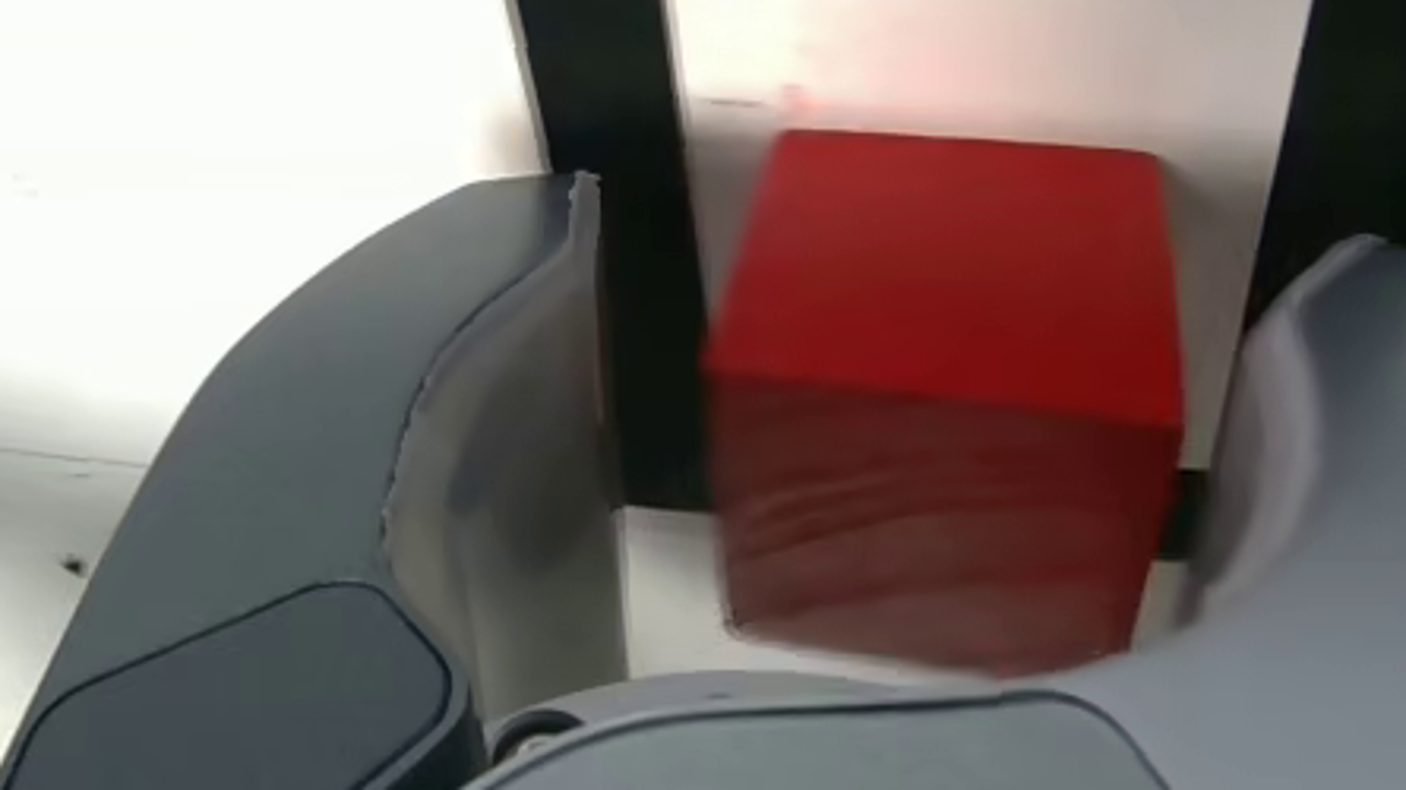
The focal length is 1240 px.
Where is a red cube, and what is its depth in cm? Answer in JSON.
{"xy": [943, 355], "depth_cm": 10.8}
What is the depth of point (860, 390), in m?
0.11
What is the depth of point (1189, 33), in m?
0.12
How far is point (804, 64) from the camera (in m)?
0.13
